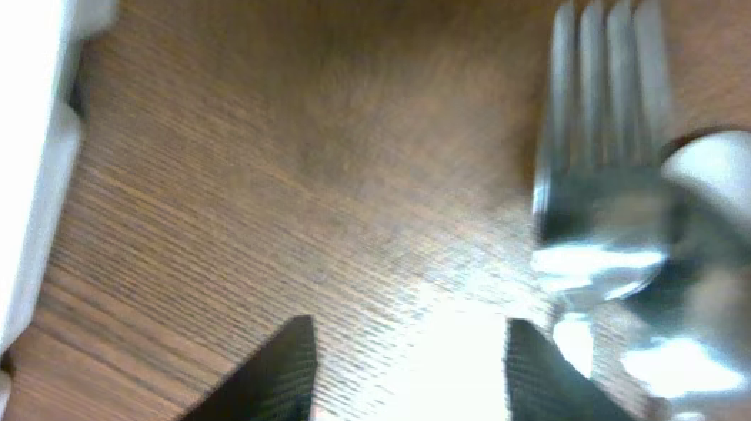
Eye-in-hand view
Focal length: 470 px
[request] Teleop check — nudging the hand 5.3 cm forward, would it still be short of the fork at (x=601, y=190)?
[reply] no
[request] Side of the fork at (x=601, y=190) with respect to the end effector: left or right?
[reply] I'm going with right.
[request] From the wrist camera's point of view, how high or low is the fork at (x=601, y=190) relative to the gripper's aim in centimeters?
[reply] Estimate: 2.2 cm up.
